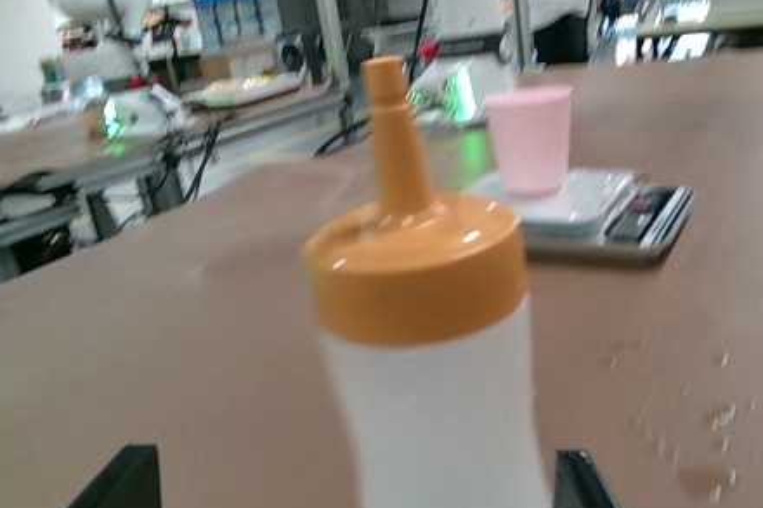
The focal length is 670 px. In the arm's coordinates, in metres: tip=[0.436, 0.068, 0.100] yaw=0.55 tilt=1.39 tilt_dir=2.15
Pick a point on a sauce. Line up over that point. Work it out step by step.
Sauce: pixel (430, 406)
Going straight down, the gripper lands at: (362, 462)
Offset right in the picture ~ 0.018 m
Offset up in the picture ~ -0.004 m
Picture right, in the arm's axes = (cos(yaw), sin(yaw)) = (cos(0.55), sin(0.55)) = (0.853, 0.523)
Picture up, in the arm's axes = (-sin(yaw), cos(yaw)) = (-0.523, 0.853)
Move = offset right * picture right + offset up * picture up = 0.018 * (0.853, 0.523) + (-0.004) * (-0.523, 0.853) = (0.017, 0.006) m
Goal = tip + move = (0.436, 0.068) + (0.017, 0.006) = (0.453, 0.074) m
Length of the move = sqrt(0.017**2 + 0.006**2) = 0.018 m
Already lined up (within 0.02 m)? 0.018 < 0.02, so yes
